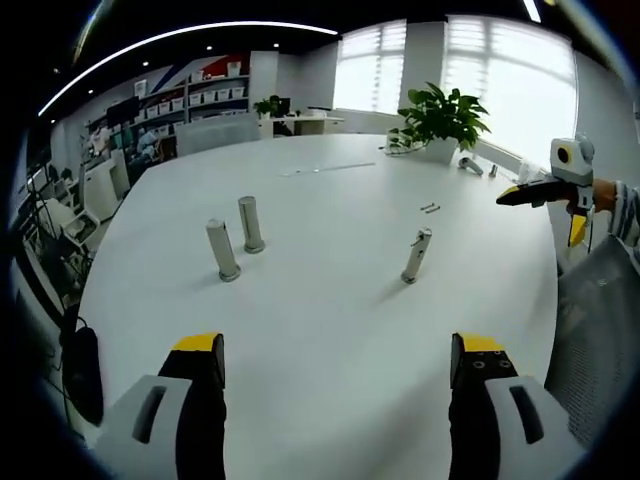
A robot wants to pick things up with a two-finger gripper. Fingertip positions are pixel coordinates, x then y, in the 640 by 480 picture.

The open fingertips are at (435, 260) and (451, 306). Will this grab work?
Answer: No

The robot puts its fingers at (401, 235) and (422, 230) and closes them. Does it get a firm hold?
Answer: No

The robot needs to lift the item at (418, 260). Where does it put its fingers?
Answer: [[388, 250], [442, 261]]

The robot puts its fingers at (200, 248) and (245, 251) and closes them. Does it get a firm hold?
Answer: Yes

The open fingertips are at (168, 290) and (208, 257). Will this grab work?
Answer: No

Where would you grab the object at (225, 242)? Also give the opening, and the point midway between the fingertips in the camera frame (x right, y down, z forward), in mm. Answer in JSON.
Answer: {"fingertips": [[196, 263], [245, 236]], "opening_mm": 60, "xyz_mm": [-110, 4, 189]}

